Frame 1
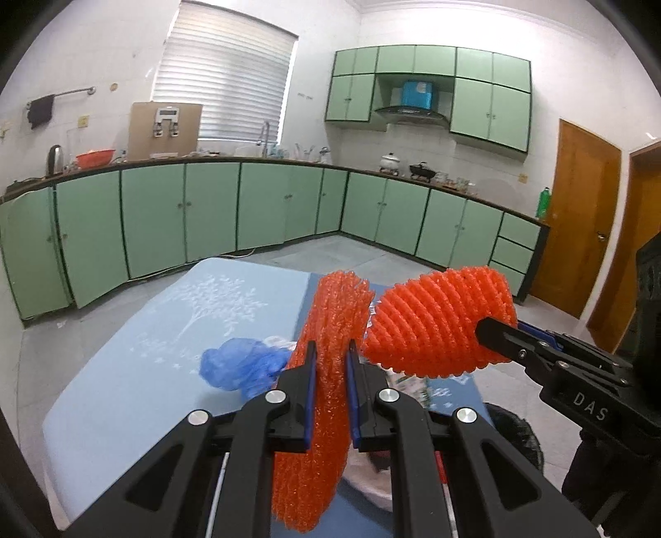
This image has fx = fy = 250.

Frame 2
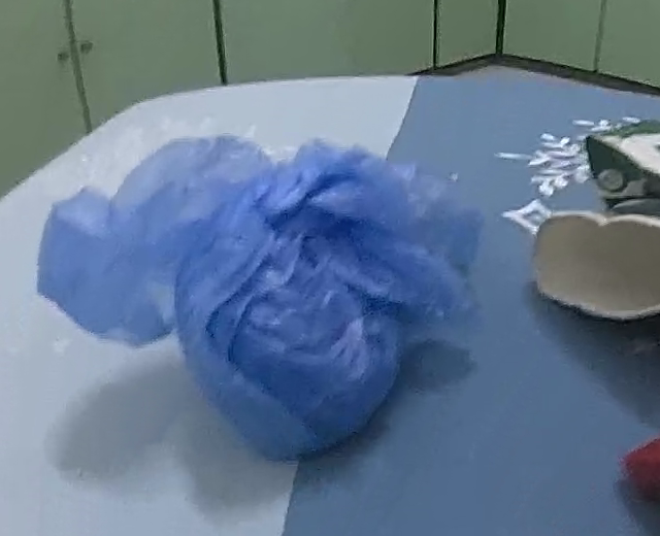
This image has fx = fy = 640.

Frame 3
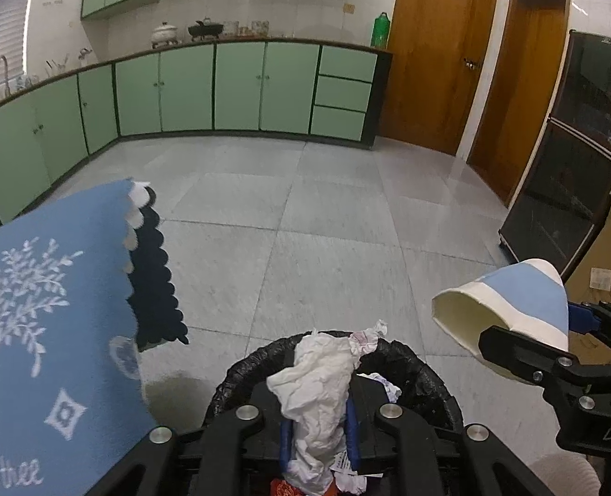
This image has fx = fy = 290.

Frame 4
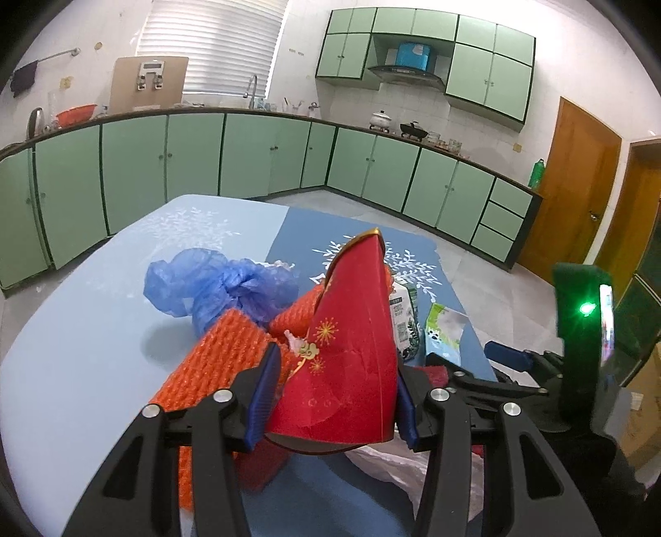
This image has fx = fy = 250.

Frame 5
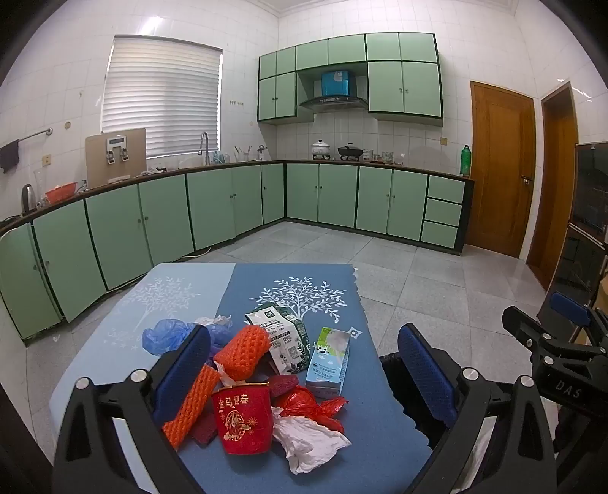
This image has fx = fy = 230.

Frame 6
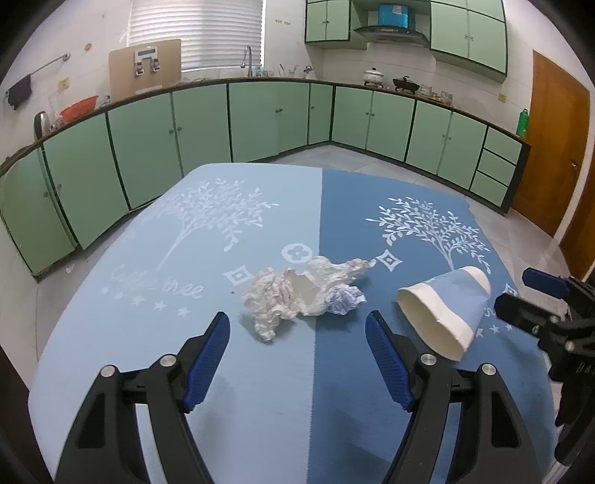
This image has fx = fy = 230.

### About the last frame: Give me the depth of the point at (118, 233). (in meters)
1.10 m

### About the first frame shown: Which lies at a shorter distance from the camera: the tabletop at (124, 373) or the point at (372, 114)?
the tabletop at (124, 373)

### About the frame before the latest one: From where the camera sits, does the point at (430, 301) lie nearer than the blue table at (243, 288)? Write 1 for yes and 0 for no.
0

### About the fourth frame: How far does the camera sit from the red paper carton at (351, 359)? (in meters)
0.09 m

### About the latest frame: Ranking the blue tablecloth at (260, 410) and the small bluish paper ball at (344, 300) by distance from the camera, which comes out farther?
the small bluish paper ball

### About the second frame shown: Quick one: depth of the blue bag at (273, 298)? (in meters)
0.17 m

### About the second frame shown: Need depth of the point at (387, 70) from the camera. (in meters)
2.23 m

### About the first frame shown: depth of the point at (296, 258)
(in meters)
2.04 m

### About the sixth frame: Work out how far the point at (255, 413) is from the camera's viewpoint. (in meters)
0.12 m

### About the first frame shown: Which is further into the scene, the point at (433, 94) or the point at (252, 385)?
the point at (433, 94)

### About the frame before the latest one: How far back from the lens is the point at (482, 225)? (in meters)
2.11 m

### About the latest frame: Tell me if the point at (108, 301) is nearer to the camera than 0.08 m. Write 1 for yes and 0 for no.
0

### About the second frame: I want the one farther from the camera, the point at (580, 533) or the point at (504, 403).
the point at (504, 403)

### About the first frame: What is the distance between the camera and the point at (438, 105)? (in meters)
2.14 m

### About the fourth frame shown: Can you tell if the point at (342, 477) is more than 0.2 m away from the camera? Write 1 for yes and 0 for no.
0

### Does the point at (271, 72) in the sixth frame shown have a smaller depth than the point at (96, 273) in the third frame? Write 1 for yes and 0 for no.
0

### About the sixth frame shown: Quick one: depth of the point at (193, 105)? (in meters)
1.15 m

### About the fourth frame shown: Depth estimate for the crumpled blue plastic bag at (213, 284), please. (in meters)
0.18 m

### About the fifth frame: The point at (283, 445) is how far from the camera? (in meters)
0.18 m

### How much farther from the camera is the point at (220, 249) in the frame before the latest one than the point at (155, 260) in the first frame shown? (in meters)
0.75 m

